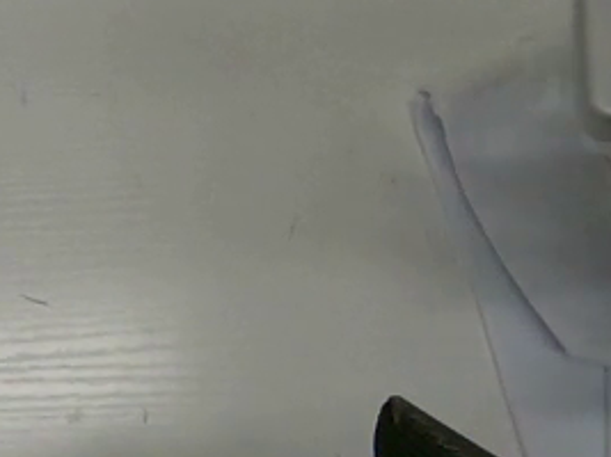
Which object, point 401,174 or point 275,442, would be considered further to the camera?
point 401,174

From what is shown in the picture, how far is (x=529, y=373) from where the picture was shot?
40.7cm

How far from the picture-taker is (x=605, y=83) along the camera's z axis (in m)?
0.230

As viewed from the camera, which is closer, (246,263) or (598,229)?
(246,263)

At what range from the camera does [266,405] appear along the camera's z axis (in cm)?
37.9

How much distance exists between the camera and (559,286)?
41.8 cm

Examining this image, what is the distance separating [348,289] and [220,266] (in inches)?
2.22

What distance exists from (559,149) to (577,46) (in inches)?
7.84

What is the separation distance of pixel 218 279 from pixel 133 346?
4.6 centimetres

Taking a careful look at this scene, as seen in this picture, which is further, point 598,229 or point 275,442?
point 598,229

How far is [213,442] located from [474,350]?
0.394ft

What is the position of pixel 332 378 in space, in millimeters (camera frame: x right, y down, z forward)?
(11, 64, 388)

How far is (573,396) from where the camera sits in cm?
40.9

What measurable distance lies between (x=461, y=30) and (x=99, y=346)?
0.217 metres

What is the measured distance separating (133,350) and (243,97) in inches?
4.83

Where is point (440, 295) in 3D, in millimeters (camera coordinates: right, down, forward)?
(57, 30, 406)

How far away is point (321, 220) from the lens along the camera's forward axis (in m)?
0.402

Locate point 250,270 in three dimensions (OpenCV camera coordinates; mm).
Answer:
(-24, 18, 390)

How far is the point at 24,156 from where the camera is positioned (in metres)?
0.379

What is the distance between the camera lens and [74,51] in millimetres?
394

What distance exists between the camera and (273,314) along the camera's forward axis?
15.28 inches
